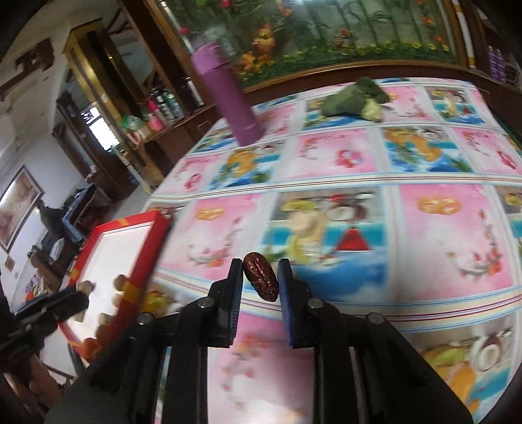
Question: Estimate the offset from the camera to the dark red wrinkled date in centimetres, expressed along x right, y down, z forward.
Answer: (0.2, 3.8, 11.8)

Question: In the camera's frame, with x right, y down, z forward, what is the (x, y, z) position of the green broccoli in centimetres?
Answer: (16.9, -20.5, 27.8)

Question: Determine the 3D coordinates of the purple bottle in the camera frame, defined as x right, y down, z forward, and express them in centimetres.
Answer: (-5.8, -21.6, 33.3)

